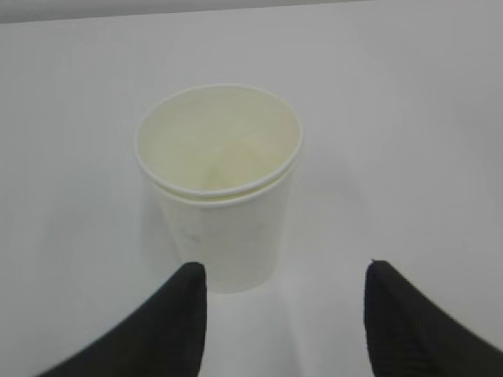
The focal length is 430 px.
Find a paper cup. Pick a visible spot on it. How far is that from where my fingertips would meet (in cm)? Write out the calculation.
Where the fingertips would meet: at (285, 293), depth ≈ 12.0 cm
Paper cup: at (217, 147), depth ≈ 22.2 cm
Ahead = object depth - fingertip depth = 22.2 - 12.0 = 10.2 cm
Right of the fingertips ≈ -3.4 cm
Down from the fingertips ≈ -4.9 cm
Straight-line distance = √(ahead² + right² + down²) = √(10.2² + (-3.4)² + (-4.9)²) = 11.8 cm
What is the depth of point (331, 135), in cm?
31.2
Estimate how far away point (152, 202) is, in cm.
26.2
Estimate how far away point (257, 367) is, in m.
0.191
